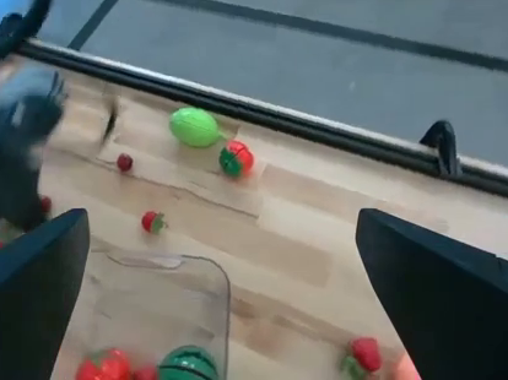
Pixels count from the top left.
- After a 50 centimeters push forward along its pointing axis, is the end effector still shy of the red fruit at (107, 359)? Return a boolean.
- False
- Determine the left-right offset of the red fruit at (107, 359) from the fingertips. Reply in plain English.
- Looks like 10.0 centimeters to the left.
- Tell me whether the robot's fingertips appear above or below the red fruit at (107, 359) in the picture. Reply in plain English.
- In the picture, the robot's fingertips are above the red fruit at (107, 359).
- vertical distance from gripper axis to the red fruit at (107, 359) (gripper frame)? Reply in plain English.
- Just 27.3 centimeters down.
